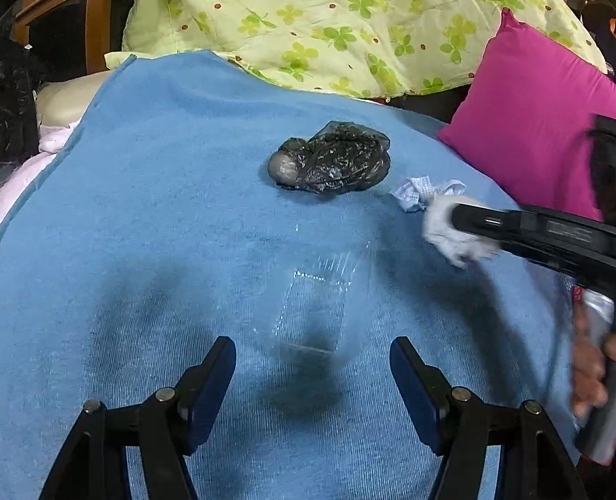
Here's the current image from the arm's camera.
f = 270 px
Locate the blue blanket with one point.

(x=158, y=216)

How far does the point at (x=210, y=166) lie from the point of view of this shot?

About 26.7 cm

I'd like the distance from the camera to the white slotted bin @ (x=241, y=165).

I can't tell, because I don't see any white slotted bin.

I need the actual distance from the point at (x=525, y=166) to the crumpled white paper scrap @ (x=417, y=192), not the on-screen one.

About 29.2 cm

crumpled black plastic bag visible? (yes/no)

Yes

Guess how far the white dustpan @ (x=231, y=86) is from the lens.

I can't answer that: there isn't a white dustpan in the photo.

